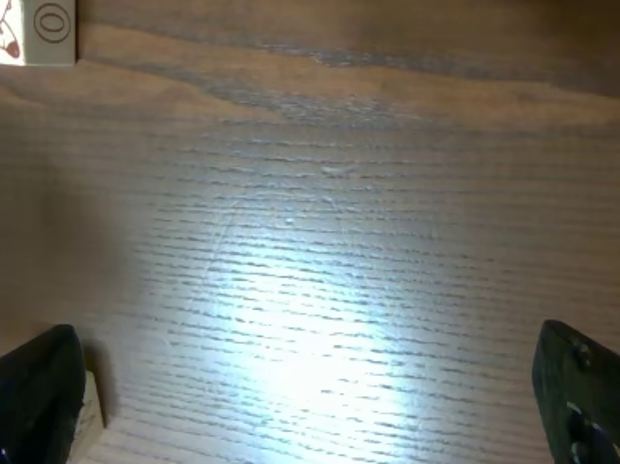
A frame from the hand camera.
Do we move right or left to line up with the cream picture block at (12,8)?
Left.
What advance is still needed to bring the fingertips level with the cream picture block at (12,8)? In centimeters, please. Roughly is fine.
11cm.
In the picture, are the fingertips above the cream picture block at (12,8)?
No.
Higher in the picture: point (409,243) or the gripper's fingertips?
Point (409,243).
